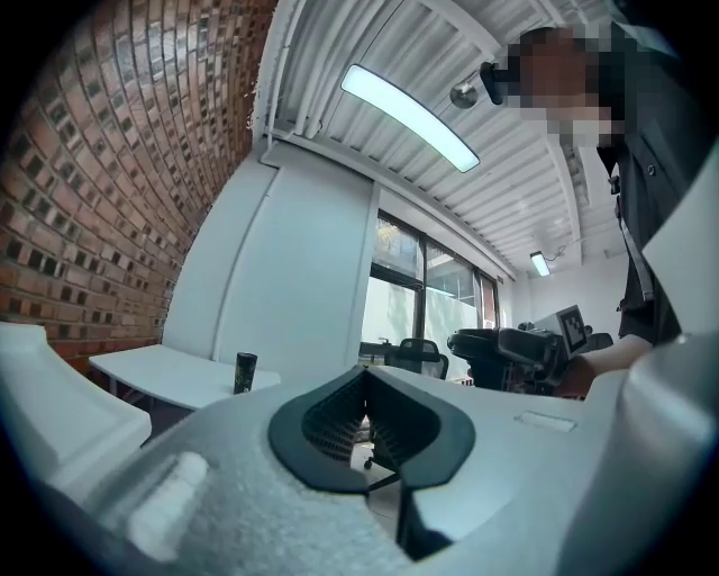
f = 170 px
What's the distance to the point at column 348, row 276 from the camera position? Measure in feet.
4.5 feet
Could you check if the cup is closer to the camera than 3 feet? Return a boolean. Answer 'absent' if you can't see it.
True
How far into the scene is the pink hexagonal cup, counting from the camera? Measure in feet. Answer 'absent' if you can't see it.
absent
